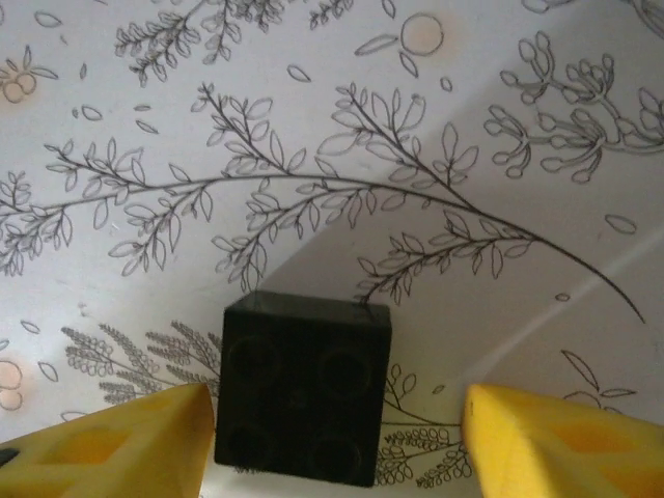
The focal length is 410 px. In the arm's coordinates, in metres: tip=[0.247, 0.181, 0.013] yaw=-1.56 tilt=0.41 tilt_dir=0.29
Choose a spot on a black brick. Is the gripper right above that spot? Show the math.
Black brick: pixel (303, 387)
Going straight down, the gripper lands at: (340, 403)
Error right in the image ≈ -0.006 m
Error up in the image ≈ 0.010 m
Image right, in the arm's axes = (cos(yaw), sin(yaw)) = (cos(-1.56), sin(-1.56)) = (0.011, -1.000)
Image up, in the arm's axes = (-sin(yaw), cos(yaw)) = (1.000, 0.011)
Move = error right * image right + error up * image up = -0.006 * (0.011, -1.000) + 0.010 * (1.000, 0.011) = (0.010, 0.006) m
Target = tip + move = (0.247, 0.181) + (0.010, 0.006) = (0.257, 0.187) m
Length of the move = sqrt(0.010^2 + 0.006^2) = 0.012 m
Lined up (within 0.02 m)? 0.012 < 0.02, so yes
